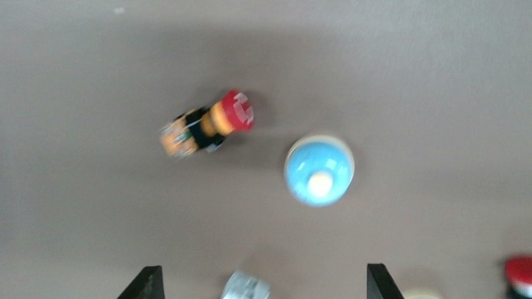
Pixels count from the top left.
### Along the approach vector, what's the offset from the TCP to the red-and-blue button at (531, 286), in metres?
0.142 metres

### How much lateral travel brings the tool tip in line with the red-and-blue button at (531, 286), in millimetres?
Right 238 millimetres

